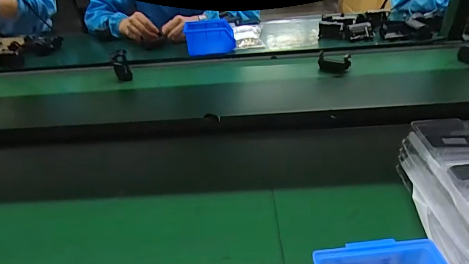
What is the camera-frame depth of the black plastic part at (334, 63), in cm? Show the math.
Opposite edges: (317, 60), (351, 64)
Actual size across the line of sight ≈ 8.1 cm
Size in pixels = sqrt((351 - 317)^2 + (64 - 60)^2) = 34 px
Focal length ≈ 340 px
Depth = focal length * actual size / size in pixels = 340 * 8.1 / 34 = 81.0 cm
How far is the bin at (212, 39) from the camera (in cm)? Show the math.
Opposite edges: (185, 38), (234, 38)
Actual size across the line of sight ≈ 14.1 cm
Size in pixels = 234 - 185 = 49 px
Depth = focal length * actual size / size in pixels = 340 * 14.1 / 49 = 97.8 cm
